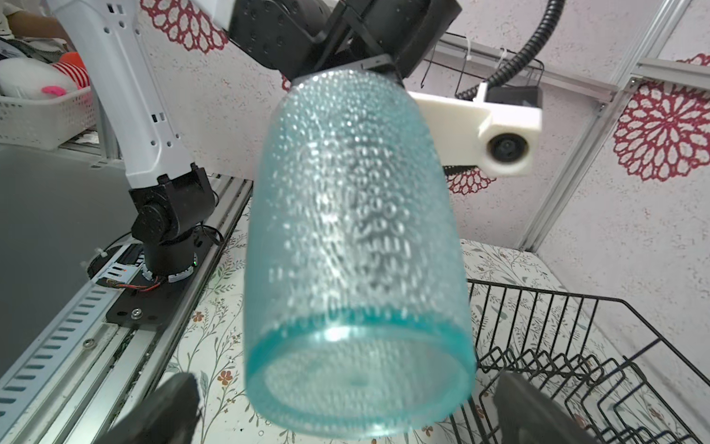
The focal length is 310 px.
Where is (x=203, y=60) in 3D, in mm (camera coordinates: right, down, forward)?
(-302, -302, 607)

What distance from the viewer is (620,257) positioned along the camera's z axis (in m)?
0.631

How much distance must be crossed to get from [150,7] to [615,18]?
2.917 feet

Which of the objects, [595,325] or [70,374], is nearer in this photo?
[70,374]

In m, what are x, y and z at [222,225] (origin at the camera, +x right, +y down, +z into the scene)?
(-0.246, 0.005, 0.577)

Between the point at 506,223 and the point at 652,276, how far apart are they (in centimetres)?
30.8

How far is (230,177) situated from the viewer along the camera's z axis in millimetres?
723

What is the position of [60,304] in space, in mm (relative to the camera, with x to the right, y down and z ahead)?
(-356, 93, 373)

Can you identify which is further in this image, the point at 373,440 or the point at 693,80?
the point at 693,80

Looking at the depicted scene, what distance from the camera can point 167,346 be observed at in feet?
1.211

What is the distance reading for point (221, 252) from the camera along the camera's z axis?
1.727ft

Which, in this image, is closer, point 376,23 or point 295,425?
point 295,425

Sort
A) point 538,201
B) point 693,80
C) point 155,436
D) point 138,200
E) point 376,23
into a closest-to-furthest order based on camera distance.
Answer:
point 155,436 → point 376,23 → point 138,200 → point 693,80 → point 538,201

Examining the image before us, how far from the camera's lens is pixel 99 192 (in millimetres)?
557

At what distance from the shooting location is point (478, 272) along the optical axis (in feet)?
2.168

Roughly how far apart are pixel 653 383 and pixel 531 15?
646 millimetres

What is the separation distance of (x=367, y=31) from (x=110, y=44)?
278 mm

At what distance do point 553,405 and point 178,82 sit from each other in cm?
75.0

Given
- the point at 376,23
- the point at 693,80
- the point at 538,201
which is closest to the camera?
the point at 376,23

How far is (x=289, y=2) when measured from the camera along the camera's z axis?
22.7 centimetres

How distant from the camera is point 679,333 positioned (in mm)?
523

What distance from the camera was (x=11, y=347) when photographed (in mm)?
323

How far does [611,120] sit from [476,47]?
34.8 centimetres
